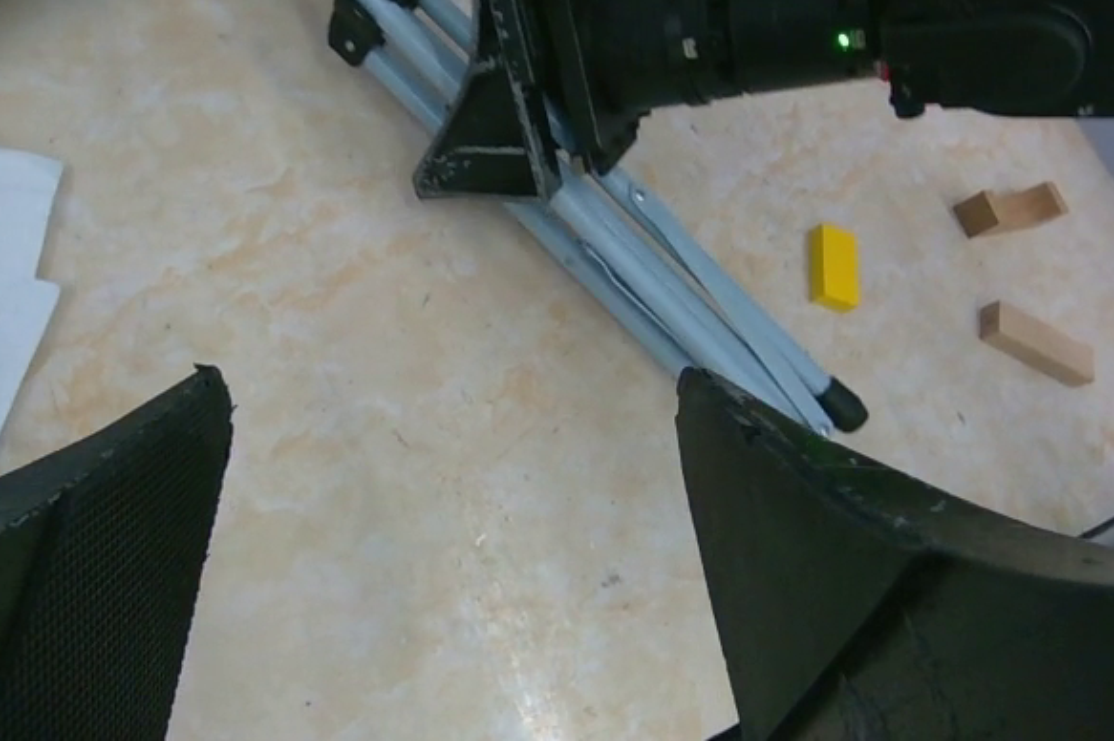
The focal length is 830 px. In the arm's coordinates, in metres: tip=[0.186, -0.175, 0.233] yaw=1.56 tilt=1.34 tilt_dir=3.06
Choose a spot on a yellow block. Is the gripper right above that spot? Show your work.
Yellow block: at (832, 245)
Going straight down, the gripper lands at: (286, 557)
Error right in the picture ≈ 0.306 m
Error up in the picture ≈ 0.193 m
Picture right, in the arm's axes = (cos(yaw), sin(yaw)) = (cos(1.56), sin(1.56)) = (0.011, 1.000)
Picture up, in the arm's axes = (-sin(yaw), cos(yaw)) = (-1.000, 0.011)
Move = error right × picture right + error up × picture up = 0.306 × (0.011, 1.000) + 0.193 × (-1.000, 0.011) = (-0.190, 0.308) m
Goal = tip + move = (0.186, -0.175) + (-0.190, 0.308) = (-0.004, 0.133) m
Length of the move = √((-0.190)² + 0.308²) = 0.362 m
Lined up (within 0.02 m)? 0.362 ≥ 0.02, so no
